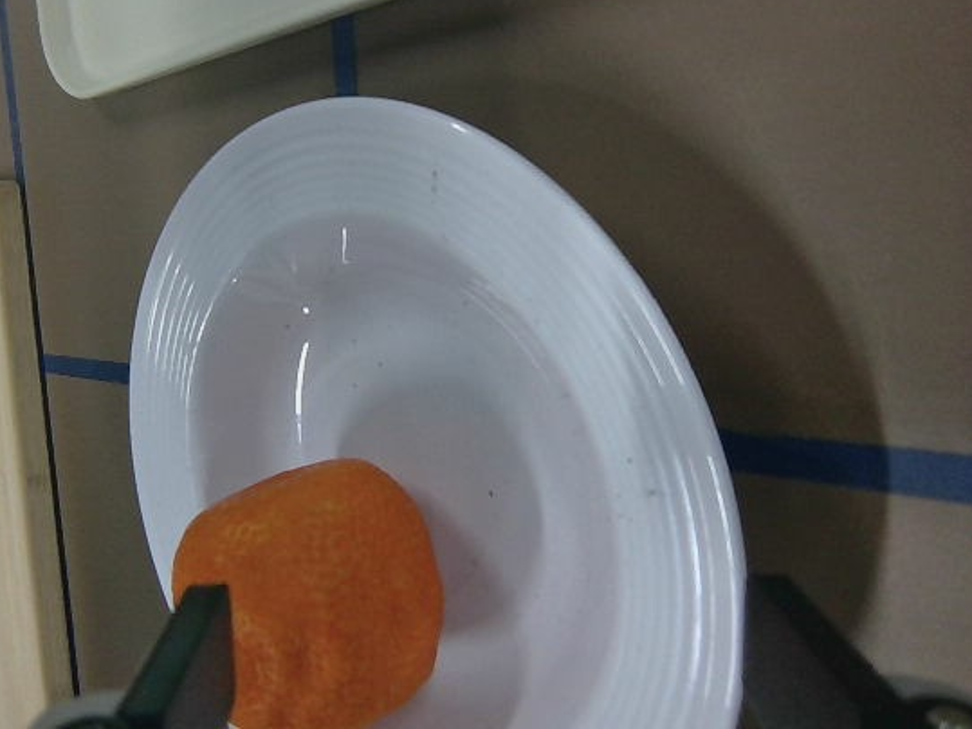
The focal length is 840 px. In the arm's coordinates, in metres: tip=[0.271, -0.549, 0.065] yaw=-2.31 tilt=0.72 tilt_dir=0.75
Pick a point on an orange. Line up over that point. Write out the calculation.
Orange: pixel (321, 556)
Going straight down, the gripper lands at: (600, 534)
Offset right in the picture ≈ -0.063 m
Offset up in the picture ≈ -0.010 m
Picture right, in the arm's axes = (cos(yaw), sin(yaw)) = (cos(-2.31), sin(-2.31)) = (-0.674, -0.739)
Picture up, in the arm's axes = (-sin(yaw), cos(yaw)) = (0.739, -0.674)
Move = offset right · picture right + offset up · picture up = -0.063 · (-0.674, -0.739) + (-0.010) · (0.739, -0.674) = (0.035, 0.053) m
Target = tip + move = (0.271, -0.549) + (0.035, 0.053) = (0.306, -0.496) m
Length of the move = √(0.035² + 0.053²) = 0.064 m
Lined up to begin with (within 0.02 m)? 0.064 ≥ 0.02, so no
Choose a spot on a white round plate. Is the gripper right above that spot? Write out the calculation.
White round plate: pixel (374, 287)
Going straight down, the gripper lands at: (600, 534)
Offset right in the picture ≈ -0.076 m
Offset up in the picture ≈ 0.057 m
Picture right, in the arm's axes = (cos(yaw), sin(yaw)) = (cos(-2.31), sin(-2.31)) = (-0.674, -0.739)
Picture up, in the arm's axes = (-sin(yaw), cos(yaw)) = (0.739, -0.674)
Move = offset right · picture right + offset up · picture up = -0.076 · (-0.674, -0.739) + 0.057 · (0.739, -0.674) = (0.093, 0.018) m
Target = tip + move = (0.271, -0.549) + (0.093, 0.018) = (0.364, -0.531) m
Length of the move = √(0.093² + 0.018²) = 0.095 m
Lined up (within 0.02 m)? 0.095 ≥ 0.02, so no
